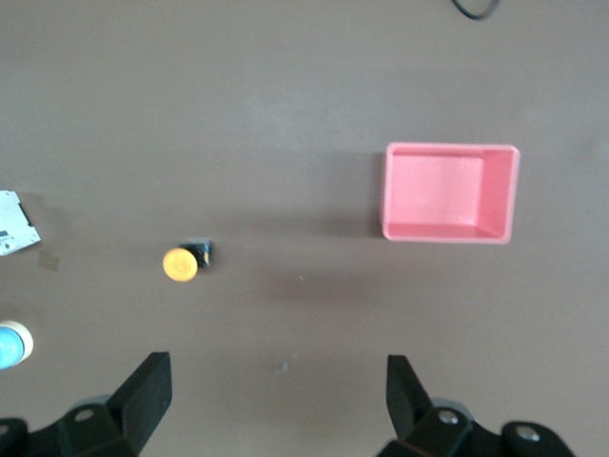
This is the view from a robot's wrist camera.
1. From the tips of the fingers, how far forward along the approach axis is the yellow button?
10.4 in.
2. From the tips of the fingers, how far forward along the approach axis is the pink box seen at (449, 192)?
12.9 in.
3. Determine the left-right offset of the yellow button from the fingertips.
Left by 5.2 in.
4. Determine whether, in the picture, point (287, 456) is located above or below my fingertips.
Below.
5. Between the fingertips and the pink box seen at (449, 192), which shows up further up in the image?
The pink box seen at (449, 192).
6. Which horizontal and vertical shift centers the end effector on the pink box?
Right by 7.9 in, up by 2.8 in.
